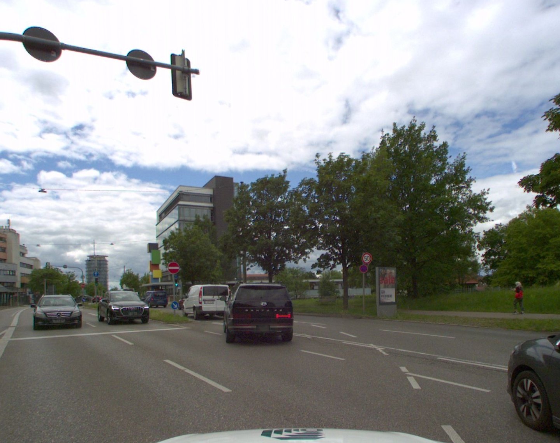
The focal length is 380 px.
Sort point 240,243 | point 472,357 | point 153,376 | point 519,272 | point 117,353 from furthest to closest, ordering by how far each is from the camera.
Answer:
point 519,272 → point 240,243 → point 117,353 → point 472,357 → point 153,376

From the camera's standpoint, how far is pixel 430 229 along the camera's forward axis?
26713 mm

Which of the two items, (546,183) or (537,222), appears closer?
(546,183)

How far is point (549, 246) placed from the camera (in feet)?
151

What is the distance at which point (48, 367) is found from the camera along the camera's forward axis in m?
7.21

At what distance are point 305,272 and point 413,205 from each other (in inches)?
1943

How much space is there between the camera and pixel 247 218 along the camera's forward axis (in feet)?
88.3

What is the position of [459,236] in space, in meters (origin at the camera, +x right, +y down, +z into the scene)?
(11.85, 1.06, 24.82)

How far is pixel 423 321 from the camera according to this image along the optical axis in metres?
16.1

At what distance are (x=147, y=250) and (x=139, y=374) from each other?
7829 centimetres

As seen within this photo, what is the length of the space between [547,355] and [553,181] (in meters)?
10.0

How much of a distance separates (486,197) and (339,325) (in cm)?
1876

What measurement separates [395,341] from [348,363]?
3.61 meters

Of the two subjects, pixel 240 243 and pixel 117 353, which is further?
pixel 240 243

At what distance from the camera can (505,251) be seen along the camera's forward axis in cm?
5167

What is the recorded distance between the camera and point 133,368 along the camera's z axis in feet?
23.0

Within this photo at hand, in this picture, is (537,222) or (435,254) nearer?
(435,254)

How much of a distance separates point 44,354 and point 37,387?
382 centimetres

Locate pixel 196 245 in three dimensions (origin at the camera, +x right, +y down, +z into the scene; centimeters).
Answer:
(-958, 282, 4345)

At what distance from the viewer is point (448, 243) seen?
1130 inches

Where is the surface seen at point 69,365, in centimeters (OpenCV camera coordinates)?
(-422, 285, 728)

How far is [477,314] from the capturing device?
18.7 m

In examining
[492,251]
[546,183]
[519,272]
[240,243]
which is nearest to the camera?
[546,183]
